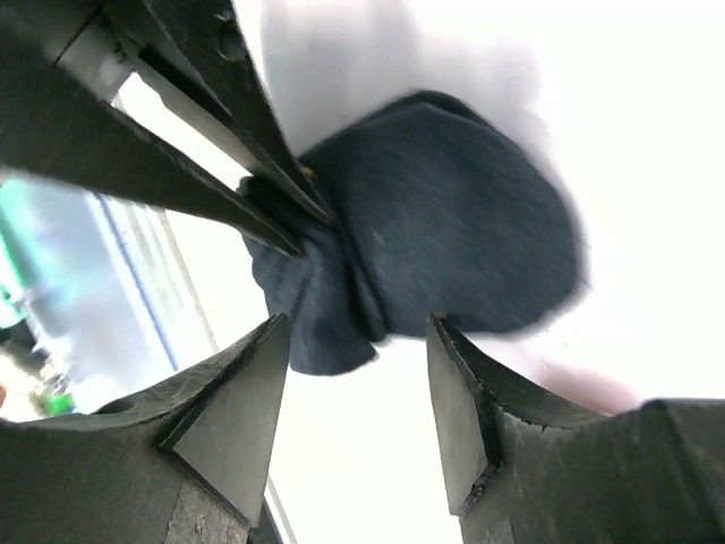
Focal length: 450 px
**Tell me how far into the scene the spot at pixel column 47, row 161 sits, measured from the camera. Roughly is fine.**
Roughly 0.08 metres from the viewpoint.

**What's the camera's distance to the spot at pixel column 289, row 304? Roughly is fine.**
0.16 metres or so.

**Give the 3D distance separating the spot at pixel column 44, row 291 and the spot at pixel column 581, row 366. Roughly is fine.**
Somewhere around 0.60 metres.

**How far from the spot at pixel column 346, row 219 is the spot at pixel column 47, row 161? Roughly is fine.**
About 0.10 metres apart.

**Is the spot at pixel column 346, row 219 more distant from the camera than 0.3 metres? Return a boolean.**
False

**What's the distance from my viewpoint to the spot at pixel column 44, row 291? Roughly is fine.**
About 0.53 metres from the camera.

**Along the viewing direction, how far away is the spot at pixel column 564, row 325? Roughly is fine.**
The camera is 0.14 metres from the spot at pixel column 564, row 325.

